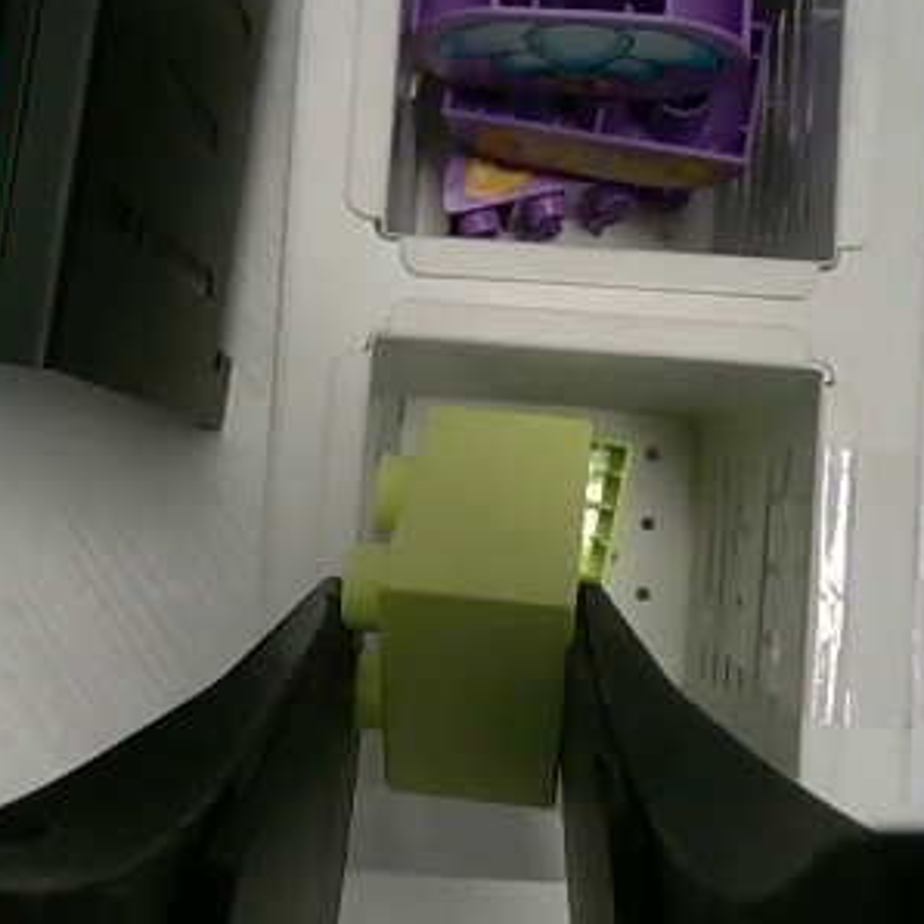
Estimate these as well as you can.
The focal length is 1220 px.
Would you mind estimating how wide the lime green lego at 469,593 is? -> 0.024 metres
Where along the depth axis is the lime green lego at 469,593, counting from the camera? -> 0.121 metres
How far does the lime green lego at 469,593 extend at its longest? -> 0.044 metres
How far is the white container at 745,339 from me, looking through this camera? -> 0.197 metres
